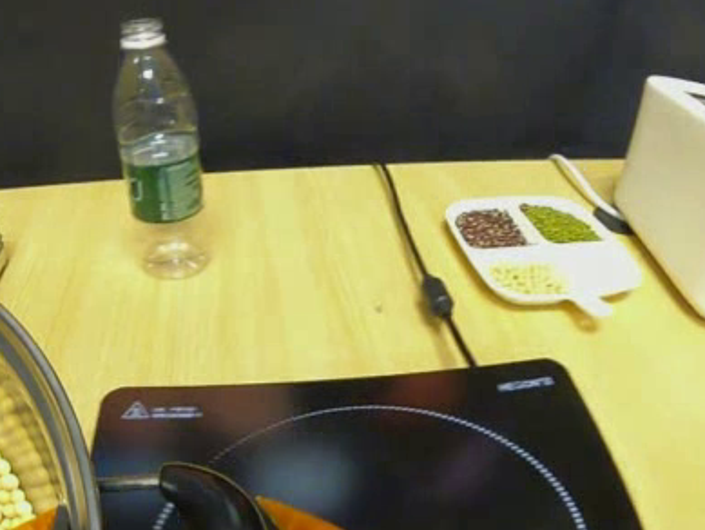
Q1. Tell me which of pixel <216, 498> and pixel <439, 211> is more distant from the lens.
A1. Pixel <439, 211>, by depth.

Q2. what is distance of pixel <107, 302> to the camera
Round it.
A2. It's 17 inches away.

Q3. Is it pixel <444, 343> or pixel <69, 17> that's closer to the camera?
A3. Pixel <444, 343> is the nearer one.

